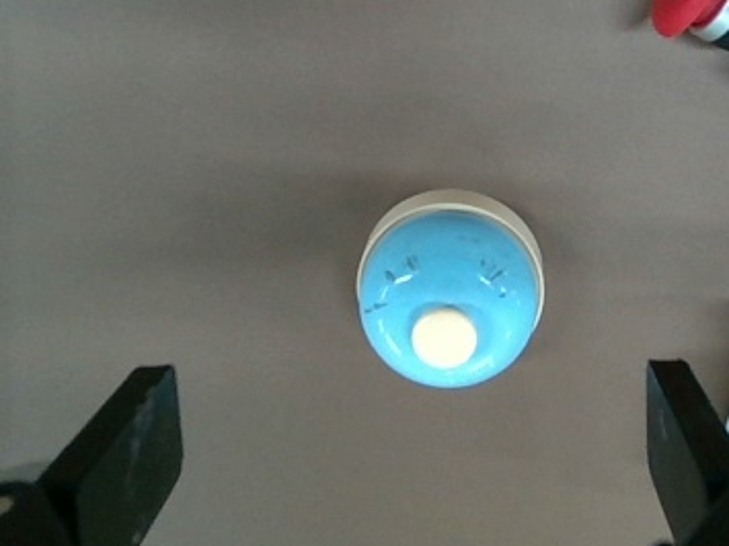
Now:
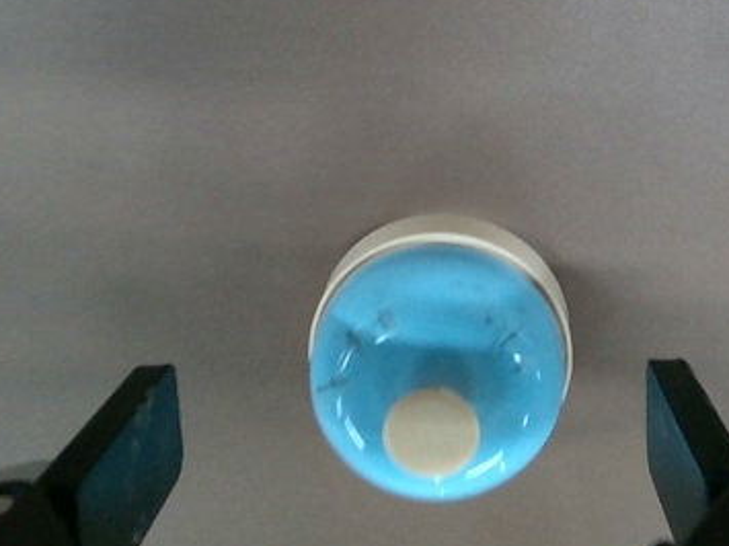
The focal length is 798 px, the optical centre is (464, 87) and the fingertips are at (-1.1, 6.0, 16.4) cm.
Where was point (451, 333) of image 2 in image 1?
[457, 271]
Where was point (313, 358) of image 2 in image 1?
[360, 287]
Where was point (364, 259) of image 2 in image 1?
[396, 221]
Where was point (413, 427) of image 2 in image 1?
[431, 336]
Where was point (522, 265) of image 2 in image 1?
[507, 225]
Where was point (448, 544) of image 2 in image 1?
[456, 428]
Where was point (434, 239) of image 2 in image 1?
[444, 207]
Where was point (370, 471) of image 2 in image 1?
[400, 365]
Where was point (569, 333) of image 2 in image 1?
[541, 271]
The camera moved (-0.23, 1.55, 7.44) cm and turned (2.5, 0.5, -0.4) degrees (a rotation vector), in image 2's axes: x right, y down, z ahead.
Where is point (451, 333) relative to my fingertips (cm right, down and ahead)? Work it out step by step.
In image 1: (457, 271)
Lens distortion: small
Corrected for the turn = (457, 271) rotated by (-2.5, -0.5, 0.4) degrees = (448, 308)
Shift in y = 308 - 333 = -25 px
Pixels from centre = 308 - 87 = 221 px
Depth = (focal length * move down - pixels from centre * move ahead) / shift = (798 * 1.55 - 221 * 7.44) / (-25) = (1236.9 - 1644.24) / (-25) = -407.34 / (-25) = 16.3 cm
Right of the camera = (x - centre x) * depth / focal length = (451 - 464) * 16.3 / 798 = -0.3 cm
Down from the camera = (y - centre y) * depth / focal length = (333 - 87) * 16.3 / 798 = 5.0 cm
Offset = (right, down, depth) - fingertips = (-0.3, 5.0, 16.3) - (-1.1, 6.0, 16.4) = (0.8, -1.0, -0.1) cm
Between the fingers? maybe
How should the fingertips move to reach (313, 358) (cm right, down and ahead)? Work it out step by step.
In image 1: (360, 287)
Lens distortion: small
Corrected for the turn = (360, 287) rotated by (-2.5, -0.5, 0.4) degrees = (350, 324)
Shift in x = 350 - 313 = 37 px
Pixels from centre = 350 - 464 = -114 px
Depth = (focal length * move right - pixels from centre * move ahead) / shift = (798 * (-0.23) - (-114) * 7.44) / 37 = (-183.54 - (-848.16)) / 37 = 664.62 / 37 = 18.0 cm
Right of the camera = (x - centre x) * depth / focal length = (313 - 464) * 18.0 / 798 = -3.4 cm
Down from the camera = (y - centre y) * depth / focal length = (358 - 87) * 18.0 / 798 = 6.1 cm
Offset = (right, down, depth) - fingertips = (-3.4, 6.1, 18.0) - (-1.1, 6.0, 16.4) = (-2.3, 0.1, 1.6) cm
Between the fingers? no
